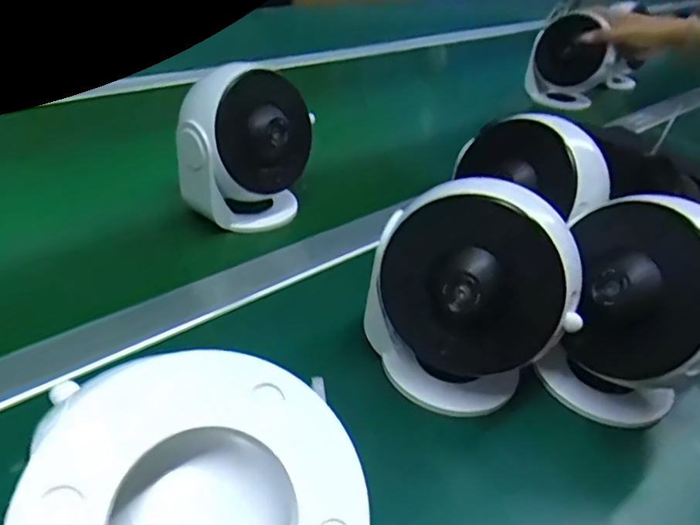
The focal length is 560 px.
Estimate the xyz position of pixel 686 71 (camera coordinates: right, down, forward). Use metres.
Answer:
(0.465, -0.264, 0.776)

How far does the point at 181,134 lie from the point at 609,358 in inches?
13.00

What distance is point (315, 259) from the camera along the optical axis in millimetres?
537

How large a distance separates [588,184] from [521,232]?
11.5 centimetres

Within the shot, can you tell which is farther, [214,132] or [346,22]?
[346,22]

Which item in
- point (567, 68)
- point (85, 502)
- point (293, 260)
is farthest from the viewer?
point (567, 68)

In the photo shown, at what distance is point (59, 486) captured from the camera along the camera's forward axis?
5.10 inches

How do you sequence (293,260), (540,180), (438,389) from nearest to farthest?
(438,389) → (540,180) → (293,260)

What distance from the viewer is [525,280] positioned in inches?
11.22

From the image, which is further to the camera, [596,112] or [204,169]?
[596,112]

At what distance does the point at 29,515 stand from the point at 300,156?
37.9cm

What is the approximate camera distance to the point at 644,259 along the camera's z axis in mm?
295

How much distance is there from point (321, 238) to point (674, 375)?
12.76 inches

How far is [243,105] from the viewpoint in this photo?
0.422 m

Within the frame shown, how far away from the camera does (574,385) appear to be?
34.9 cm

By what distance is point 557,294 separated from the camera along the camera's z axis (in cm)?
28.0

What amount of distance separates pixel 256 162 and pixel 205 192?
0.046m

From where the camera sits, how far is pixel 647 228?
0.298 metres

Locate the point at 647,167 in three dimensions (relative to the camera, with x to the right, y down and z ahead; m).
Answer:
(0.239, -0.076, 0.451)

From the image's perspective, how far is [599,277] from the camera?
0.305 m

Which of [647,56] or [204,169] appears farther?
[647,56]

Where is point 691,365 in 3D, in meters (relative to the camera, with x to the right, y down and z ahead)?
(0.172, 0.052, 0.282)
